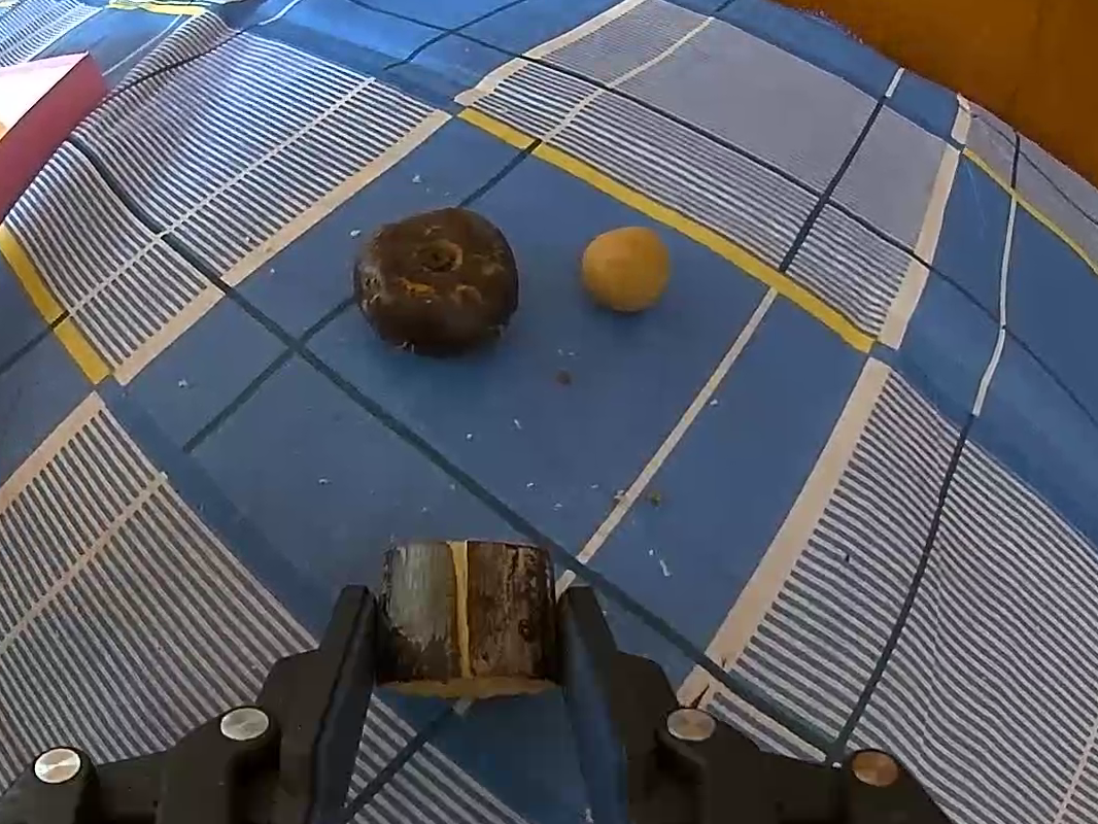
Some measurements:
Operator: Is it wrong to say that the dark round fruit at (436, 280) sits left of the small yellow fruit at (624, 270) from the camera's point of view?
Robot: No.
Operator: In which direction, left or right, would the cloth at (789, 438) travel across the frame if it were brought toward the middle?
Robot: Left.
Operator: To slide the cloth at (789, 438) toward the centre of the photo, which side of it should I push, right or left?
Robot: Right.
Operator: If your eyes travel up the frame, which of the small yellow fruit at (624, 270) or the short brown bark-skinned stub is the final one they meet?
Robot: The small yellow fruit.
